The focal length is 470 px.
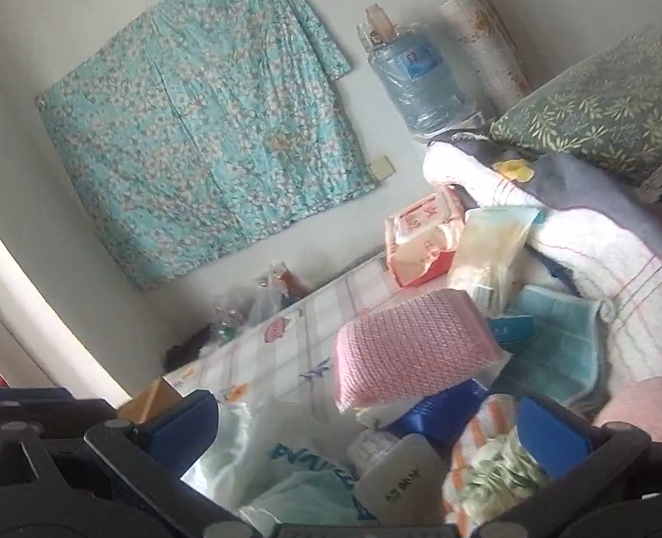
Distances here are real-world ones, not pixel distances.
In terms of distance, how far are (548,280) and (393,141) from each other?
1.657 m

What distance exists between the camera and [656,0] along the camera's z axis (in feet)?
5.643

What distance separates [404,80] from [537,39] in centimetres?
71.2

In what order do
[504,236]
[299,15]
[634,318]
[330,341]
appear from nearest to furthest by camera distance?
[634,318]
[504,236]
[330,341]
[299,15]

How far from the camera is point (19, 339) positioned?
1.826 m

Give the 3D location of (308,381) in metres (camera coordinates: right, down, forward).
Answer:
(-0.029, 0.142, 0.584)

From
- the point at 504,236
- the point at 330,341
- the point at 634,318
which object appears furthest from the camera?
the point at 330,341

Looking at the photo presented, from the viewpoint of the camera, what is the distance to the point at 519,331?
0.373 meters

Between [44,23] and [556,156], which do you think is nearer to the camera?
[556,156]

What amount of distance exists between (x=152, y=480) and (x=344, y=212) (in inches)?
76.66

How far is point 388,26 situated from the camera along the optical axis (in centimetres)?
171.3

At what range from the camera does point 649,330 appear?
0.243 meters

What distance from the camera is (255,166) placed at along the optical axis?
196.8 centimetres

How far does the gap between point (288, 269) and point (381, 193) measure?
1.711 feet

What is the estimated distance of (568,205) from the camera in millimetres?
373

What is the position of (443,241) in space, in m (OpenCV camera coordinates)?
(0.139, -0.035, 0.573)

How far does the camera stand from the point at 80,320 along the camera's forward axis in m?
1.888

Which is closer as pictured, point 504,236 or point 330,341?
point 504,236

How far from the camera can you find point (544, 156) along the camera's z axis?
1.517 feet

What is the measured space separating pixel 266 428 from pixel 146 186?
207.7 cm

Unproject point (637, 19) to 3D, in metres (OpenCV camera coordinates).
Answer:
(1.514, -1.298, 1.753)

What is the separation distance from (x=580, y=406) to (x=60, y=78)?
2436 millimetres

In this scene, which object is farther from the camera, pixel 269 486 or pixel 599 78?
pixel 599 78
